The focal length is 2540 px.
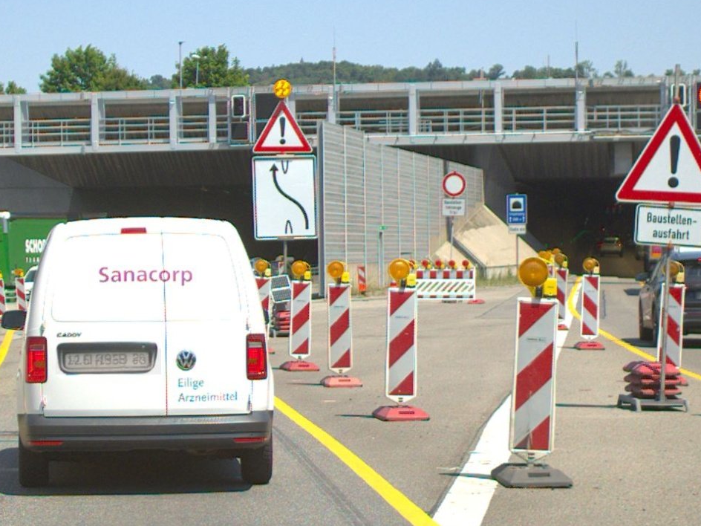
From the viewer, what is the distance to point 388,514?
50.5 ft

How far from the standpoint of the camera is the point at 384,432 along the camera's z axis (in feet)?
74.6

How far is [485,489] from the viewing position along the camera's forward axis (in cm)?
1708

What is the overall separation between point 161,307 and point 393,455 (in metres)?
4.14

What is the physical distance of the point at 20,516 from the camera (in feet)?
50.8

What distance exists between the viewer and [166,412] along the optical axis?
1636 cm

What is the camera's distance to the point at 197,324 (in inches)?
646

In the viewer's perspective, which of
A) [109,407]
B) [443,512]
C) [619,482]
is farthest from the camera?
[619,482]

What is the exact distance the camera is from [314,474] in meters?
18.3

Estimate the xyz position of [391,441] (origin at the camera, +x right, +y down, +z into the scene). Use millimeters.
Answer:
(347, 1492, 21396)

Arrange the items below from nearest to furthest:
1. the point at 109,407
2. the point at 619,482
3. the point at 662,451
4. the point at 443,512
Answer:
1. the point at 443,512
2. the point at 109,407
3. the point at 619,482
4. the point at 662,451

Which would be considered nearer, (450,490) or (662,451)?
(450,490)

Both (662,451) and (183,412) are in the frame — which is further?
(662,451)

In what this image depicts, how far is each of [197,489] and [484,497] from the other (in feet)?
6.55

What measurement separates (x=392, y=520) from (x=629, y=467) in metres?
4.33

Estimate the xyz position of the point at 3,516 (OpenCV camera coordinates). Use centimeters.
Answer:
(-212, 154, 1544)

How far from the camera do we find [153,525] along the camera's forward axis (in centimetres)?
1473

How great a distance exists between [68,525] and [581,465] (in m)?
5.33

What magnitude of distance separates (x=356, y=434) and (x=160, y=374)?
6.08 metres

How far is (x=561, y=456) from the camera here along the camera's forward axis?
19.6 m

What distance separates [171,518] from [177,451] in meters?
1.05

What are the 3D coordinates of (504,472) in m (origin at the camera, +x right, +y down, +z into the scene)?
(1.11, 1.50, 18.34)

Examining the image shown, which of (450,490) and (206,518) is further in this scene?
(450,490)
